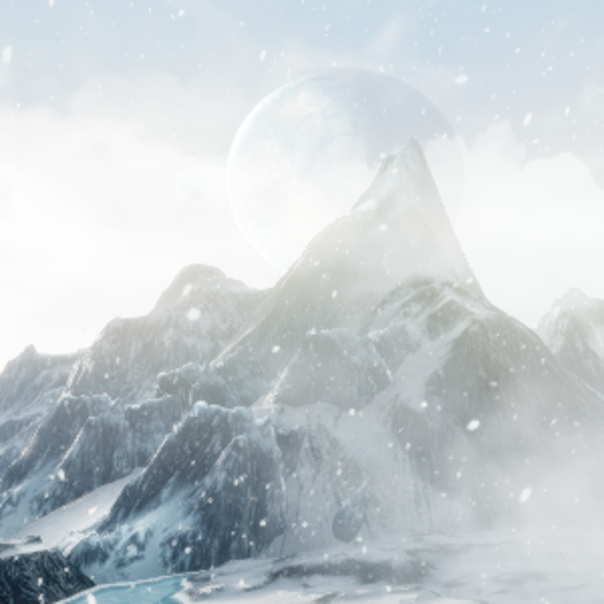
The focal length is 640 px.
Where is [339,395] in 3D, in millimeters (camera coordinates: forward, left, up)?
(34684, -2203, -4859)

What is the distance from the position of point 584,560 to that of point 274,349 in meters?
33.8

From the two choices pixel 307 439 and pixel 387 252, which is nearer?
pixel 307 439

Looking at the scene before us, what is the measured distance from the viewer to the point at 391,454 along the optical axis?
3001 cm

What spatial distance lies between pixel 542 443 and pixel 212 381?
2405cm

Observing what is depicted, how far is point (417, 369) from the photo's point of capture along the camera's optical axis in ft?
117

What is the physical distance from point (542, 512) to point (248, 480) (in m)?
12.4

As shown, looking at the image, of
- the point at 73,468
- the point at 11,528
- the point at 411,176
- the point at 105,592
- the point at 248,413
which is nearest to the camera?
the point at 105,592

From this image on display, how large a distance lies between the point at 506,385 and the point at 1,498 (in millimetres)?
26463

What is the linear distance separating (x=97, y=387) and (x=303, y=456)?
6028cm

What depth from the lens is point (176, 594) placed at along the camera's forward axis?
2052 centimetres

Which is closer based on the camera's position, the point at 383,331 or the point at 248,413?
the point at 248,413

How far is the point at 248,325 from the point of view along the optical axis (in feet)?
185

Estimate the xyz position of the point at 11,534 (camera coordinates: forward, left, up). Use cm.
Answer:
(3434, 1331, -1076)

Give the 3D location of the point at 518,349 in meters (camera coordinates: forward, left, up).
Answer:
(34.30, -11.91, -2.63)

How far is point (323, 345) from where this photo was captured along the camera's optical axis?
3658cm

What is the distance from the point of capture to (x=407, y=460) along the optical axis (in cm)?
2978

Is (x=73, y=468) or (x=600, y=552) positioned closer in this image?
(x=600, y=552)

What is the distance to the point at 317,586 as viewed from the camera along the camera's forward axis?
1891 centimetres

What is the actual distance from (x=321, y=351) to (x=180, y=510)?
484 inches

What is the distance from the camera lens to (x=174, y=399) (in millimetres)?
44754

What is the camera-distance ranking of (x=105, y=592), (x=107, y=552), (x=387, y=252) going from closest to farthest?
1. (x=105, y=592)
2. (x=107, y=552)
3. (x=387, y=252)

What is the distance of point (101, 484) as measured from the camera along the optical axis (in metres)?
38.0
